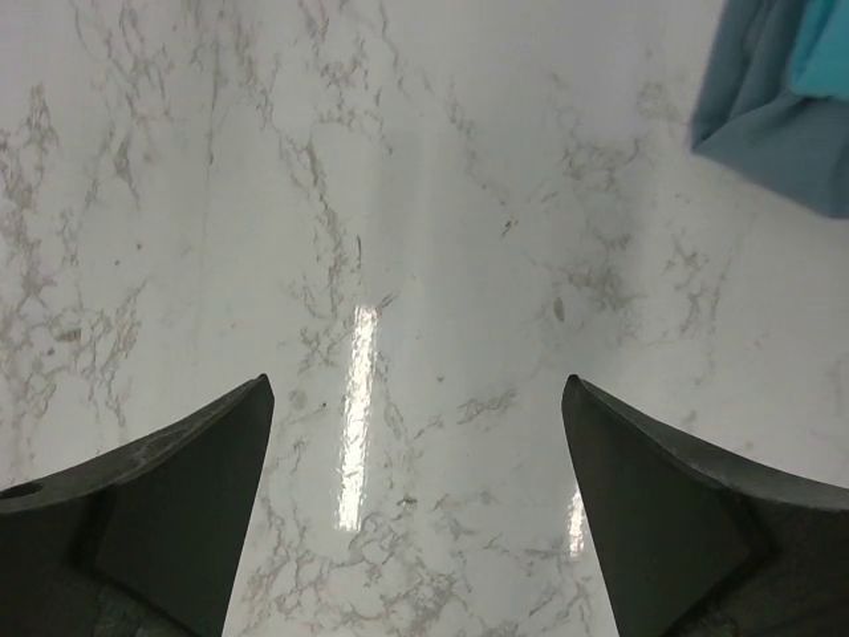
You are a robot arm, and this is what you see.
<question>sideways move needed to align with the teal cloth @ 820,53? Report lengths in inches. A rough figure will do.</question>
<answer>6 inches to the right</answer>
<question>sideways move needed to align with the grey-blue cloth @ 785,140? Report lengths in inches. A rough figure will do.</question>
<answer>7 inches to the right</answer>
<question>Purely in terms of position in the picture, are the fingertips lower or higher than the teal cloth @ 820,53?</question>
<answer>lower</answer>
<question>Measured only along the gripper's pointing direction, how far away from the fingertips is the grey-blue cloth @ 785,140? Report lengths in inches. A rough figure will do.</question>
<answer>5 inches</answer>
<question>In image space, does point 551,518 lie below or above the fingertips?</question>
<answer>below</answer>
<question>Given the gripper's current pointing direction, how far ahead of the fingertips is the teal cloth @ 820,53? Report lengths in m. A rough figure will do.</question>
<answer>0.13 metres</answer>
